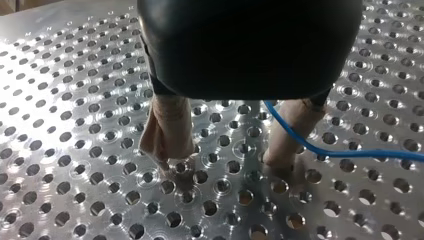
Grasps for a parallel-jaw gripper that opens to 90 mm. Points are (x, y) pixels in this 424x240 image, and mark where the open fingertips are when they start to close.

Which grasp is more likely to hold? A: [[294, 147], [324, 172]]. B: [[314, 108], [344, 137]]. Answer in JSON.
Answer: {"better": "A", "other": "misses"}

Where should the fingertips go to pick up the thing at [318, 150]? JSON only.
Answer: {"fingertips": [[298, 140], [330, 174]]}

